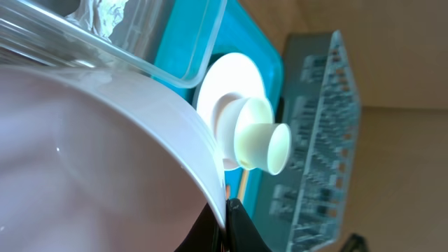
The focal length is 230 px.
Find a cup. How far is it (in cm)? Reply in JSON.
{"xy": [263, 139], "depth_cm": 32.5}
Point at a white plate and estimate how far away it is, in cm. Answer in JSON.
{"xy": [232, 82], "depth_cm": 37.0}
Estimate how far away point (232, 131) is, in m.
0.32
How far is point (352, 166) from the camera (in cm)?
104.7
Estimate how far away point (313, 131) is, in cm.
44.7
